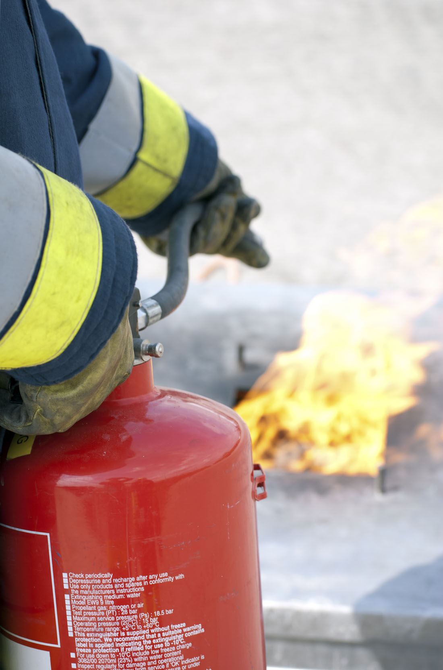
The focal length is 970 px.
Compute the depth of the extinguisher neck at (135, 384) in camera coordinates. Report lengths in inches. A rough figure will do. From the lens, the extinguisher neck at (135, 384) is about 26 in away.
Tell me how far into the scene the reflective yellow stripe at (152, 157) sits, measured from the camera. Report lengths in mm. The reflective yellow stripe at (152, 157) sits 821 mm from the camera.
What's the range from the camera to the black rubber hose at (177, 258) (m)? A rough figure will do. The z-distance from the camera to the black rubber hose at (177, 258) is 0.78 m.
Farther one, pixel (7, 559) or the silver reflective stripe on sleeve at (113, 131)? Checking pixel (7, 559) against the silver reflective stripe on sleeve at (113, 131), the farther from the camera turns out to be the silver reflective stripe on sleeve at (113, 131).
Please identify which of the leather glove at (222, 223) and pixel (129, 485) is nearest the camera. Looking at the leather glove at (222, 223) and pixel (129, 485), what sits nearer the lens is pixel (129, 485).
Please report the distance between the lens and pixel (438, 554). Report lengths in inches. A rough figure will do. Looking through the camera, pixel (438, 554) is about 40 in away.
